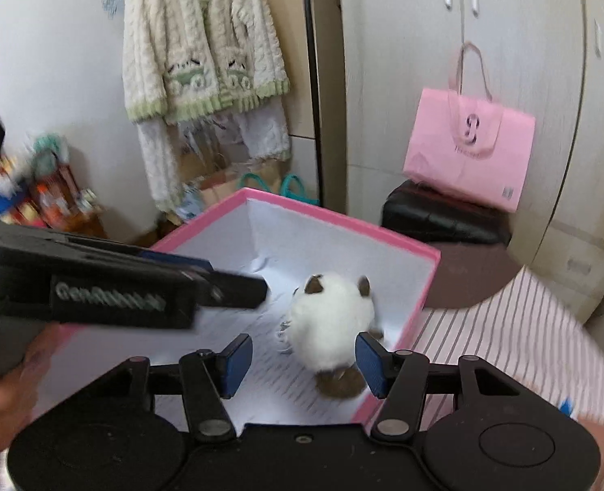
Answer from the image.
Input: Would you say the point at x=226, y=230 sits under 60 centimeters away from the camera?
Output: yep
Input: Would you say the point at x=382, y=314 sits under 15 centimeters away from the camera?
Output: nope
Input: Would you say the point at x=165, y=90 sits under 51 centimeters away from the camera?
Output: nope
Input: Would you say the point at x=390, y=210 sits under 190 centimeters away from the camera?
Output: yep
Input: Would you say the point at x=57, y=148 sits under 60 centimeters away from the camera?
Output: nope
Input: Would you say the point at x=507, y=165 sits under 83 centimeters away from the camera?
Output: yep
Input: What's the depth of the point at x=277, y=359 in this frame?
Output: roughly 27.0 centimeters
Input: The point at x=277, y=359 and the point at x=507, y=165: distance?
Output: roughly 68.6 centimeters
